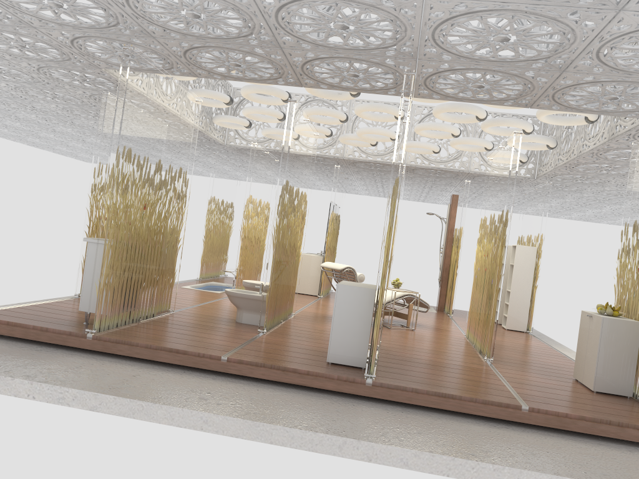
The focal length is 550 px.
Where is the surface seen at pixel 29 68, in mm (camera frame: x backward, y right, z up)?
(-7069, -3703, 2180)

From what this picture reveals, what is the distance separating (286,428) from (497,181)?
4491 millimetres

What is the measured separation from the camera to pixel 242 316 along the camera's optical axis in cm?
663

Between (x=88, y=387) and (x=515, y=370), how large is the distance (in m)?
4.20

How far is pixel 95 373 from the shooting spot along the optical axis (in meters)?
4.32

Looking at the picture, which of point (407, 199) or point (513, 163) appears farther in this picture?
point (407, 199)

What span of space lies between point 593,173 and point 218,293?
6.53 meters

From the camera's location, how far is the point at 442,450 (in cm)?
362

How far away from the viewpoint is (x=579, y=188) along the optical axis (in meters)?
10.8

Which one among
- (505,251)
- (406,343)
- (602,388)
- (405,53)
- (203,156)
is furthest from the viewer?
(203,156)

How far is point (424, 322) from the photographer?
910 cm

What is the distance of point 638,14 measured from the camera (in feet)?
11.7

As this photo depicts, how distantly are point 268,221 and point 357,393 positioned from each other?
264 inches

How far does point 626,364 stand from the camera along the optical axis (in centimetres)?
523

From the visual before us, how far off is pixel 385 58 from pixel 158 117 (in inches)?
92.4

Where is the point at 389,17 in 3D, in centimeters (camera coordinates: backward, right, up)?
(-408, 51, 164)

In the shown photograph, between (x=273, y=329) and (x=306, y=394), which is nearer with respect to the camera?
(x=306, y=394)

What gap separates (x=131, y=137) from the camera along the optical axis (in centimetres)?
511

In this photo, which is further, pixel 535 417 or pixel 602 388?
pixel 602 388

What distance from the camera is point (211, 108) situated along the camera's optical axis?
1041 centimetres

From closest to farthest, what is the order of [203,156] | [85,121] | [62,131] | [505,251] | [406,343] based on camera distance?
[505,251]
[406,343]
[85,121]
[62,131]
[203,156]

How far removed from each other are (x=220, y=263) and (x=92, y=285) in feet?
24.2

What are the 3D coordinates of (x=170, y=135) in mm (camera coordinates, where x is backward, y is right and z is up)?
(-5941, -1598, 1122)
